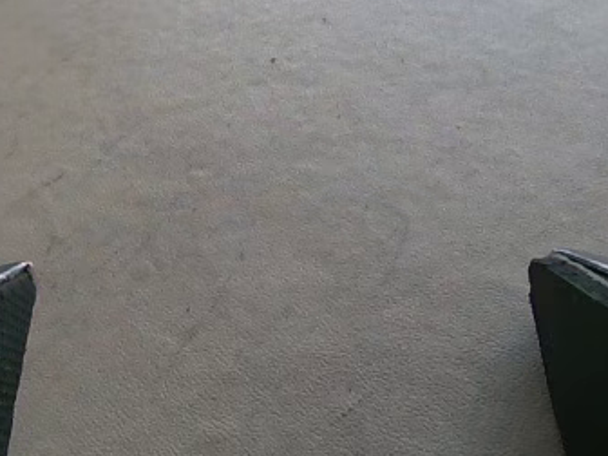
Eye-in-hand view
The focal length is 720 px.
[request] What depth would a depth sensor at the camera report for point (467, 91)?
[reply] 5.6 in
[request] Need the closer of point (22, 91) and point (449, 239) to the camera.
[reply] point (449, 239)
[request] Point (475, 198) is how far from the camera?
[reply] 4.9 in
[request] Give the depth of point (26, 169) relative to the camera.
[reply] 5.4 in
